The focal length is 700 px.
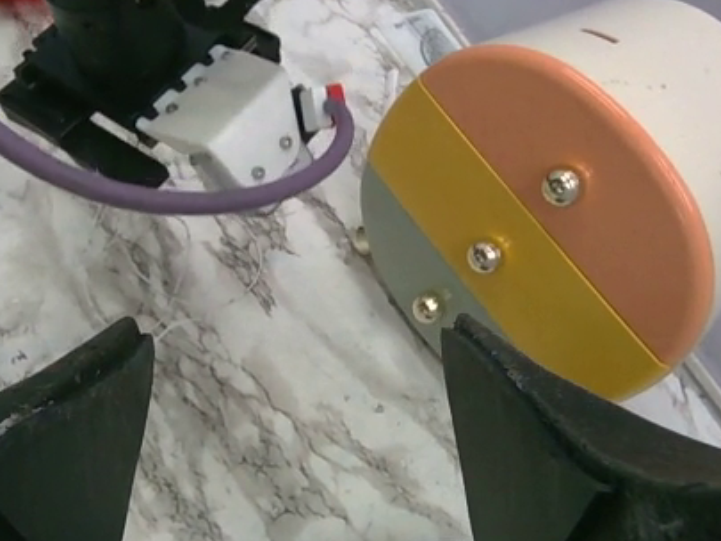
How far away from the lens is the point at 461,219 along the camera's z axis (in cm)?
44.3

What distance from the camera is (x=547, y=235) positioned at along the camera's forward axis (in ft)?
1.319

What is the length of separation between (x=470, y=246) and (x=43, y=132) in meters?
0.249

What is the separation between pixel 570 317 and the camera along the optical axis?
41.5cm

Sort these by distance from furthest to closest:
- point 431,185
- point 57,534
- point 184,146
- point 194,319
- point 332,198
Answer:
point 332,198
point 194,319
point 431,185
point 184,146
point 57,534

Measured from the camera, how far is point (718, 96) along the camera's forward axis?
396 millimetres

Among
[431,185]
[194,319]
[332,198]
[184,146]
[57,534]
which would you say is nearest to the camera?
[57,534]

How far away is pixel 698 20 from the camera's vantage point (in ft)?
1.450

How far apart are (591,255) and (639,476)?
33.9cm

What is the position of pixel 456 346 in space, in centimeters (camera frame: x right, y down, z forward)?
(1.8, 1.4, 13.1)

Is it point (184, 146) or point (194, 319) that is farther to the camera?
point (194, 319)

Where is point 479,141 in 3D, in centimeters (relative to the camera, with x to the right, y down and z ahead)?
(6.9, -7.6, 40.9)

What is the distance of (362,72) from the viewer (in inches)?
26.40

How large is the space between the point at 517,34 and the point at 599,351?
7.43 inches

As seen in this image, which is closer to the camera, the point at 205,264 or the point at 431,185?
the point at 431,185

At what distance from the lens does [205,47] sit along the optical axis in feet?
1.067

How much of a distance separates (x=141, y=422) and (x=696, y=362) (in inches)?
24.48

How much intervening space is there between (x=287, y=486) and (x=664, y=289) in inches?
10.18

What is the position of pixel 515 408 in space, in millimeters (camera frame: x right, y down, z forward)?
(21, 18, 96)

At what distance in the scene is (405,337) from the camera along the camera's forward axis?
21.51 inches

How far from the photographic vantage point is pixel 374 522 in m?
0.469

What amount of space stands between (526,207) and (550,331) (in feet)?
0.261

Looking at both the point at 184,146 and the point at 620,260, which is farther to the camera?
the point at 620,260
